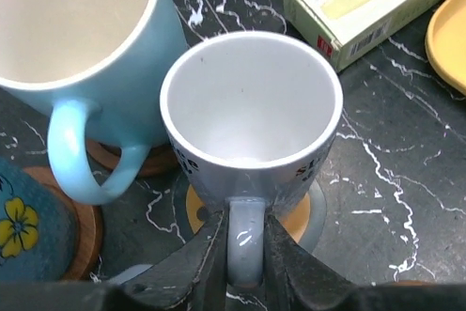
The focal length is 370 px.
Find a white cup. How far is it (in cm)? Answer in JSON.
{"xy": [251, 100], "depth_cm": 17.2}
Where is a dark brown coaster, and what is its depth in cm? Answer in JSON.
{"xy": [88, 214], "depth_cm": 22.1}
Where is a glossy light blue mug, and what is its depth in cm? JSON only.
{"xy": [73, 29], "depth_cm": 18.7}
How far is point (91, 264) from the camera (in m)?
0.218
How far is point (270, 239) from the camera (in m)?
0.116
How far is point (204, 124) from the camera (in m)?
0.170
